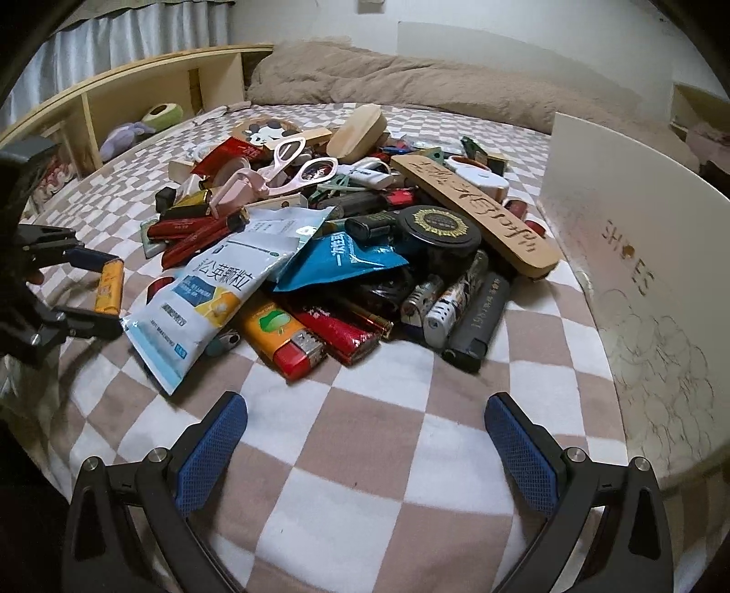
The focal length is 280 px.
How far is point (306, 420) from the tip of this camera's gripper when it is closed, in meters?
0.037

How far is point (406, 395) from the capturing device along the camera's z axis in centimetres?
11.1

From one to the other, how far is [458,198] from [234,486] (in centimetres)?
20.9

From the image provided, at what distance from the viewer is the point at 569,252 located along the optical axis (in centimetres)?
18.7

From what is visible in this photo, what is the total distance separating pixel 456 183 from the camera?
0.200m

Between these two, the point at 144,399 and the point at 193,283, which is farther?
the point at 193,283

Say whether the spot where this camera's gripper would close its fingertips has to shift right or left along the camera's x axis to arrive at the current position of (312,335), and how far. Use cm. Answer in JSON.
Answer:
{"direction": "left", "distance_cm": 2.6}

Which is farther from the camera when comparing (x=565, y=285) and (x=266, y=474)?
(x=565, y=285)

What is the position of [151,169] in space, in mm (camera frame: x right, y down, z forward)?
(-425, -284, 376)

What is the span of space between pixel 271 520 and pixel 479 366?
0.104 m

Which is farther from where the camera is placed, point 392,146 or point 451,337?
point 392,146

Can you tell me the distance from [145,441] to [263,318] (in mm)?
85

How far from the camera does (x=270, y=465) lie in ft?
0.286

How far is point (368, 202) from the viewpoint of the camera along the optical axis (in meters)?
0.212

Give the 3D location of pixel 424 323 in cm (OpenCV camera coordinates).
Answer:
(2.6, 0.4, 12.8)

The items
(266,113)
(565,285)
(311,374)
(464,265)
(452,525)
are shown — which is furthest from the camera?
(266,113)

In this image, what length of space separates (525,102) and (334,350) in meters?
0.998

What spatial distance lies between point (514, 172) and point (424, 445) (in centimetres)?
40.8

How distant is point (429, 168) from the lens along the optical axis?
21.6 cm

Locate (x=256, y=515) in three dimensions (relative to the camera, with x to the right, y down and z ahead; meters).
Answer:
(-0.038, 0.069, 0.073)

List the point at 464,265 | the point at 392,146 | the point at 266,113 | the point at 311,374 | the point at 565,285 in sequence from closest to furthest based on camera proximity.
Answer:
the point at 311,374, the point at 464,265, the point at 565,285, the point at 392,146, the point at 266,113

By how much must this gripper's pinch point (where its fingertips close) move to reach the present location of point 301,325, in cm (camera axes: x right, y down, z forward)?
(-3.2, -3.1, 0.0)

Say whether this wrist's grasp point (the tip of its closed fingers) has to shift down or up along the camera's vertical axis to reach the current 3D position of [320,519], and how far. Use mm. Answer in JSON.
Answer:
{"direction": "down", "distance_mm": 31}

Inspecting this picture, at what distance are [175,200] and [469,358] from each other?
33.1 centimetres

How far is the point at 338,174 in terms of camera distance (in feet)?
0.786

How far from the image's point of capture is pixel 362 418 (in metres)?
0.104

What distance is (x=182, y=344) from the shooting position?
0.106m
